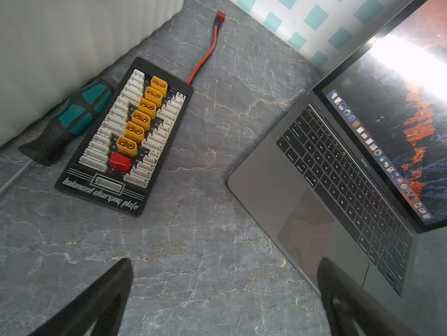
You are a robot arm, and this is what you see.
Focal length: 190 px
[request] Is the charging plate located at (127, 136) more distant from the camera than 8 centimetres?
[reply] yes
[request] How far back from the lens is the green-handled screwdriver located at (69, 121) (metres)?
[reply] approximately 0.153 metres
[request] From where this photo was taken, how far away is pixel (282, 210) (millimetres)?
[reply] approximately 234 millimetres
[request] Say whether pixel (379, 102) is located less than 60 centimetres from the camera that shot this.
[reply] yes
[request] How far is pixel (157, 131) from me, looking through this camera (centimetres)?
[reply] approximately 18.5 centimetres
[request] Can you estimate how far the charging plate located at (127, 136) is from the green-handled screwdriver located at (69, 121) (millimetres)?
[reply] approximately 43 millimetres
